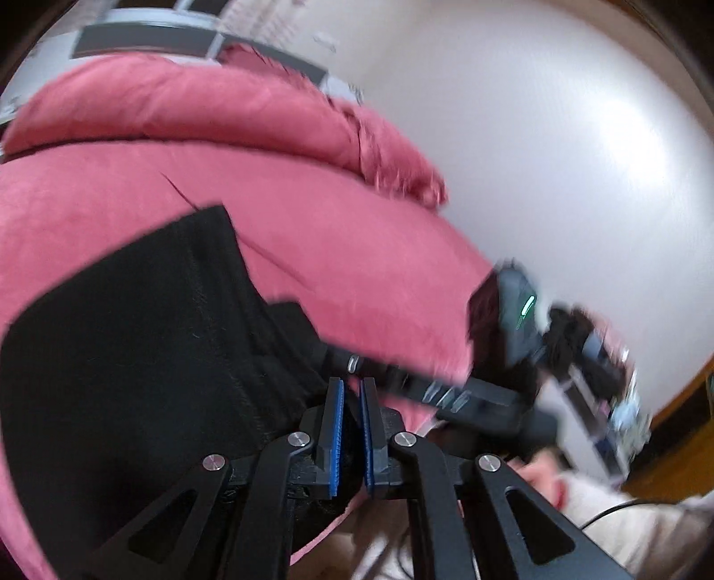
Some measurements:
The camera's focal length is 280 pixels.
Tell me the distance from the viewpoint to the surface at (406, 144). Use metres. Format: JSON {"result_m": 0.874}
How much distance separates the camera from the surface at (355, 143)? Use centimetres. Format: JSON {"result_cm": 79.1}
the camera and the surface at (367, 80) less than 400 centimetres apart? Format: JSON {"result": true}
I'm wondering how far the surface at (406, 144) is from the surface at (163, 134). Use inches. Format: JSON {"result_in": 32.0}
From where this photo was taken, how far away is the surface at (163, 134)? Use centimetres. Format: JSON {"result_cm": 42.8}
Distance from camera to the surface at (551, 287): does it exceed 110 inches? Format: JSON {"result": false}
